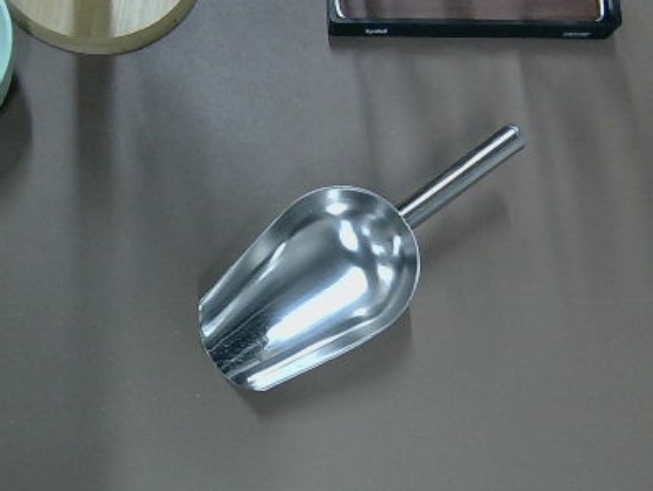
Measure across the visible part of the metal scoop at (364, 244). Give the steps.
Physical size ≈ 8.9 cm
Edge pixels: (312, 192), (412, 292)
Size in the image = √((412 − 312)² + (292 − 192)²) = 141 px
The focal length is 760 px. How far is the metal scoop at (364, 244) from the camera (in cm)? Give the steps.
Distance from the camera = focal length × physical size / size in the image = 760 × 8.9 / 141 = 48.0 cm
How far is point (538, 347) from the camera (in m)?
0.509
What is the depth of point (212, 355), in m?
0.483
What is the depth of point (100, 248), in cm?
49.6
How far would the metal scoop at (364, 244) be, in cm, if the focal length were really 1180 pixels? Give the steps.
Distance from the camera = focal length × physical size / size in the image = 1180 × 8.9 / 141 = 74.5 cm
